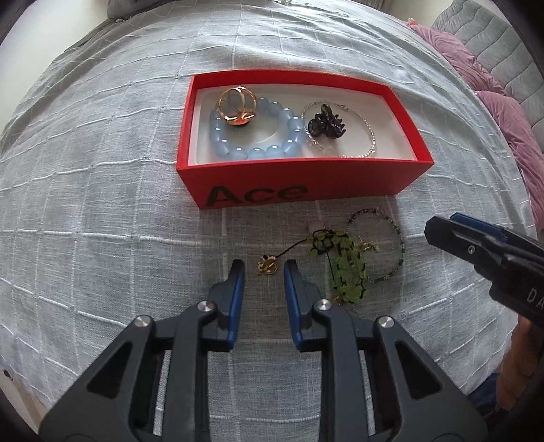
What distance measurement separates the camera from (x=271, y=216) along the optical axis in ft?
0.51

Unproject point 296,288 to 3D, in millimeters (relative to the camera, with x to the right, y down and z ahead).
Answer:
(15, 34, 91)

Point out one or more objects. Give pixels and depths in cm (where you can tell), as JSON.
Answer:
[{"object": "gold ring", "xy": [236, 105]}, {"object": "blue bead bracelet", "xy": [253, 135]}, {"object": "red box", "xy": [306, 185], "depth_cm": 13.5}, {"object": "small gold charm", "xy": [268, 264], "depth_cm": 14.2}, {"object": "thin dark bead bracelet", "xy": [390, 248]}, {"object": "silver chain bracelet", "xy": [367, 139]}]

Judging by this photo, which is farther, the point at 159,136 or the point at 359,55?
the point at 359,55

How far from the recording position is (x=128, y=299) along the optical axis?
0.12 m

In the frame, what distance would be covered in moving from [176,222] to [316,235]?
0.10 meters

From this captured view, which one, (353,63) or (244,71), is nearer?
(244,71)

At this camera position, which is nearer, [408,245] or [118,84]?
[408,245]

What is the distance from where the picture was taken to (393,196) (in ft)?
0.56

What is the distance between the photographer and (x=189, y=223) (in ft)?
0.49

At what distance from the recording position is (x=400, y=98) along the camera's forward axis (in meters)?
0.22

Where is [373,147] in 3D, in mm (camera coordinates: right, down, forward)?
(86, -52, 142)

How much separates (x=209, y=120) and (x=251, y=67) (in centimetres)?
14.8

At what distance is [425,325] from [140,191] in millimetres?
280

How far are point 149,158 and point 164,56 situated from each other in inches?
8.24

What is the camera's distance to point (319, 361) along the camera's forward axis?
0.392 feet

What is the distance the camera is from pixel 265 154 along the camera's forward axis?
0.413 ft

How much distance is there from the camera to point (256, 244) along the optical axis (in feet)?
0.48
